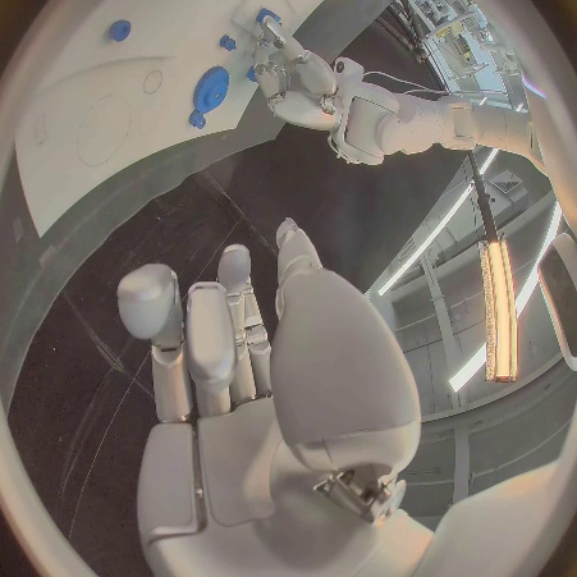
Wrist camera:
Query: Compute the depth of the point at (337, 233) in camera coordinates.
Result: 43 in from the camera.
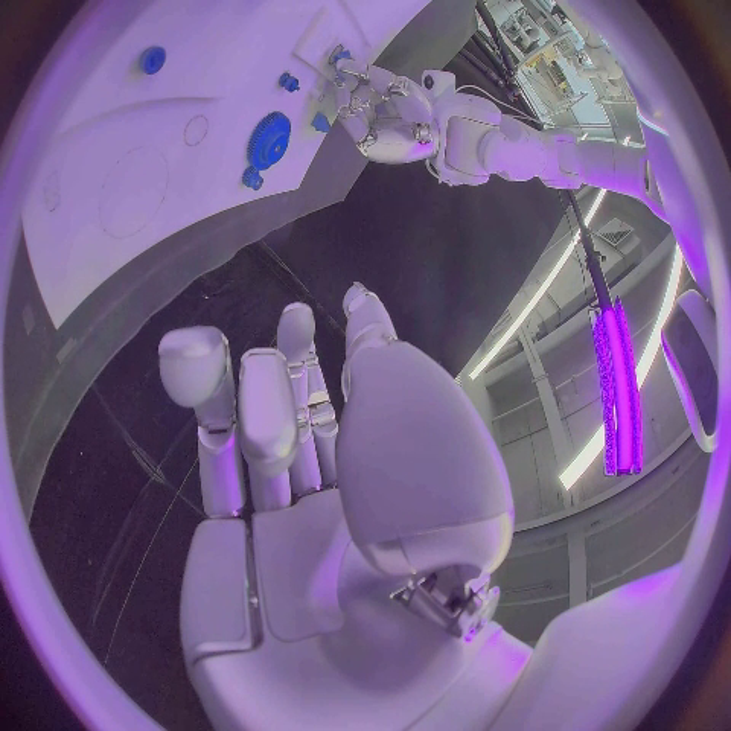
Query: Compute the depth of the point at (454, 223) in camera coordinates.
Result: 35 in from the camera.
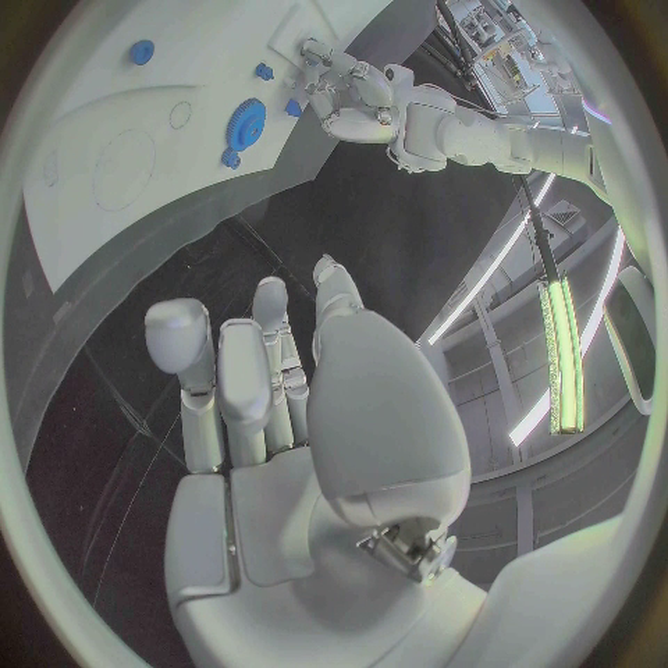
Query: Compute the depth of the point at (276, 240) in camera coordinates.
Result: 35 in from the camera.
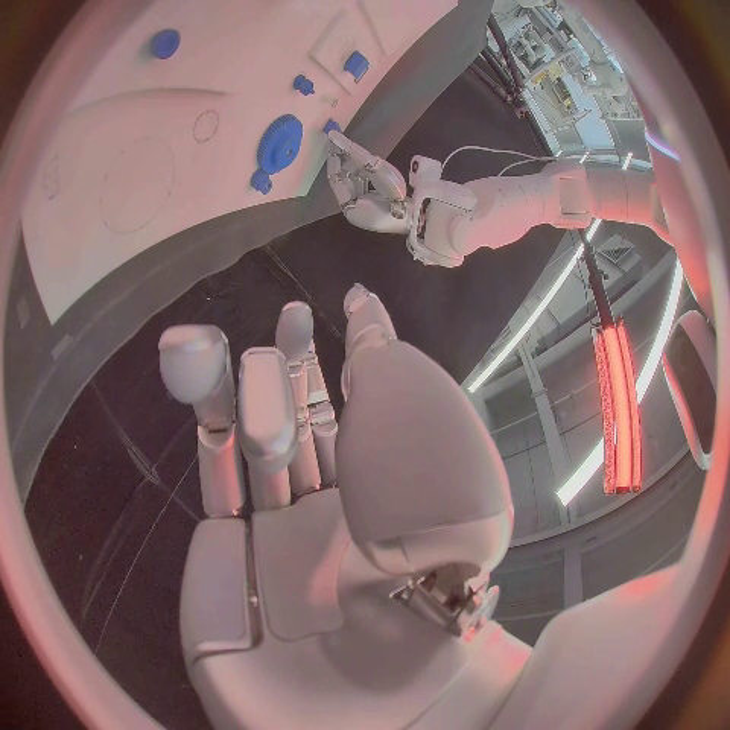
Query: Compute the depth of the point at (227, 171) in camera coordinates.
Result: 5 in from the camera.
